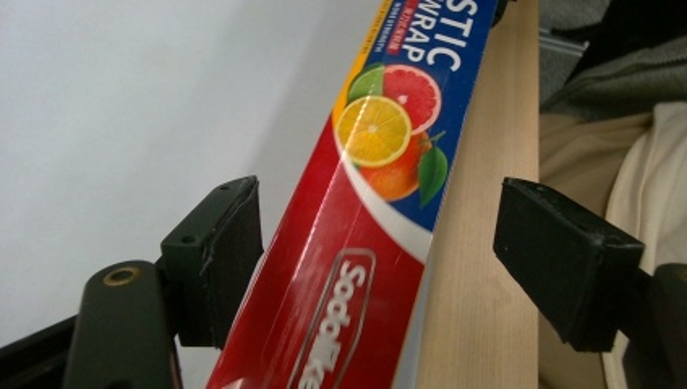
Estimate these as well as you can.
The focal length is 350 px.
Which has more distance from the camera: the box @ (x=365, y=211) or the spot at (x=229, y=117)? the spot at (x=229, y=117)
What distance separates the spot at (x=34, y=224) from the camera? approximately 19.8cm
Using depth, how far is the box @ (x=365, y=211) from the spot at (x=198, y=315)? approximately 6.3cm
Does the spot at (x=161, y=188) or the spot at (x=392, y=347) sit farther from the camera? the spot at (x=161, y=188)
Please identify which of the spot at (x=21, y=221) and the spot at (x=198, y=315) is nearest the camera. the spot at (x=198, y=315)
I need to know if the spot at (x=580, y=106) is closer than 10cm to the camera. no
